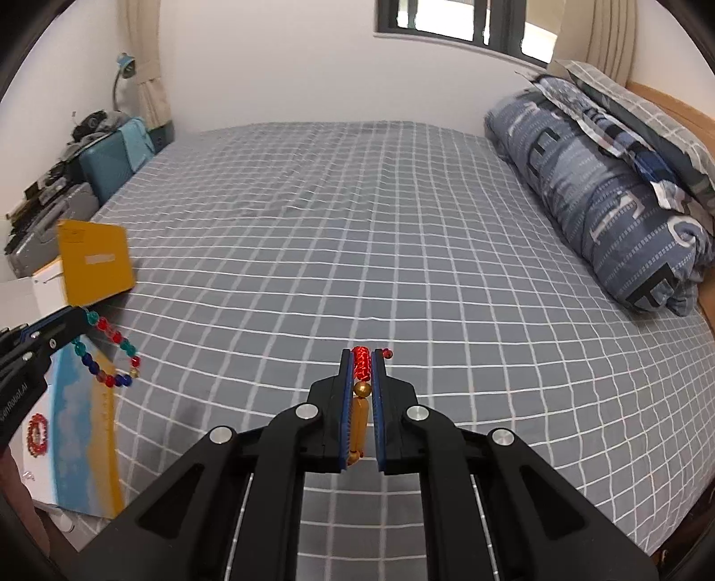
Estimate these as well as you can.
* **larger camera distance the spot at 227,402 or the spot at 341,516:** the spot at 227,402
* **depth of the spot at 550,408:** 25.8 centimetres
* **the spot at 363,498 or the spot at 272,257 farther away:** the spot at 272,257
